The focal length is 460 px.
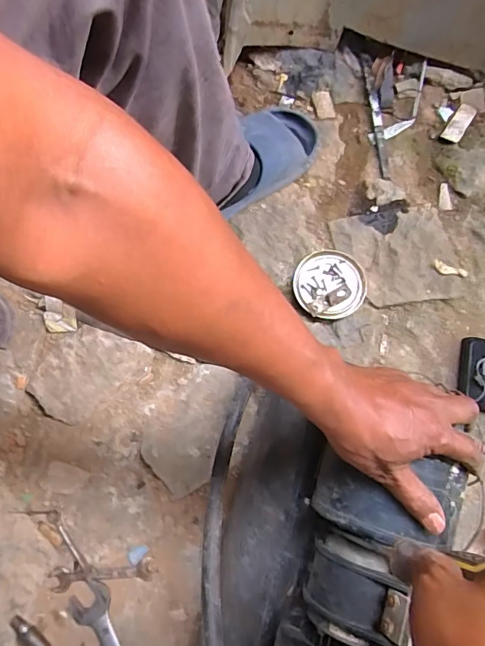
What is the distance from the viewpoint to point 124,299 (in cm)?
22.7

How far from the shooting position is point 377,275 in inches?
27.32

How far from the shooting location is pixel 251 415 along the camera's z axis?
654mm

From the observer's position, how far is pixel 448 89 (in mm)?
762

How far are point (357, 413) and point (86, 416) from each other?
0.444 meters

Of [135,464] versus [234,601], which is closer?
[234,601]

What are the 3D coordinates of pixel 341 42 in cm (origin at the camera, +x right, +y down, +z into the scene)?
(15.8, -45.1, 74.1)

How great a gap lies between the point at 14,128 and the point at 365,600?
412mm

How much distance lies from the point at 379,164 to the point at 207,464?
0.532 m

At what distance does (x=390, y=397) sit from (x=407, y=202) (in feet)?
1.536

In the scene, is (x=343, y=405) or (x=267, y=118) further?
(x=267, y=118)

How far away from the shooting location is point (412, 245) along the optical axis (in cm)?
69.2

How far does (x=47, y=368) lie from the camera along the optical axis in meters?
0.658

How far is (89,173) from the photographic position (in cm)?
19.2

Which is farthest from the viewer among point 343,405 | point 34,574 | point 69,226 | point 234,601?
point 34,574

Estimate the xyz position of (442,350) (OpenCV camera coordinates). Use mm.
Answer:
(297, 40, 685)

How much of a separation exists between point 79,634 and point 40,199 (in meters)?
0.649

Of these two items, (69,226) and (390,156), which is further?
(390,156)

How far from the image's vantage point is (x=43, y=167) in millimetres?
181

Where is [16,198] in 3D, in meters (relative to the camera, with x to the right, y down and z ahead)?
(-0.087, -0.048, 0.178)

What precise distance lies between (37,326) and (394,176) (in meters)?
0.591

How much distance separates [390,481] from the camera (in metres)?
0.354

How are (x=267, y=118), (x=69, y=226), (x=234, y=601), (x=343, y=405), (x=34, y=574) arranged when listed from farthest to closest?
1. (x=267, y=118)
2. (x=34, y=574)
3. (x=234, y=601)
4. (x=343, y=405)
5. (x=69, y=226)
